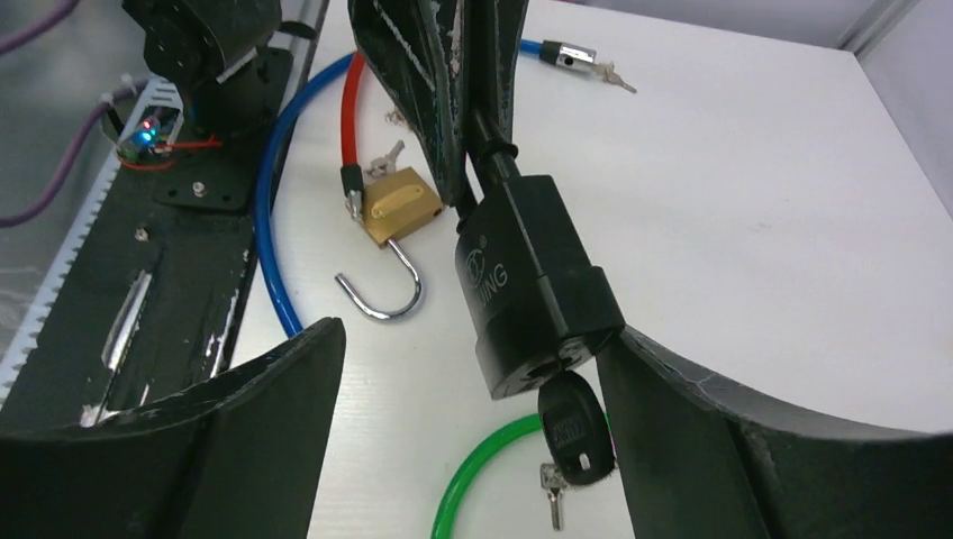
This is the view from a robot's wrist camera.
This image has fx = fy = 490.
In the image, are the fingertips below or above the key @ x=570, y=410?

above

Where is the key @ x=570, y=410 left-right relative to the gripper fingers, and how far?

26 millimetres right

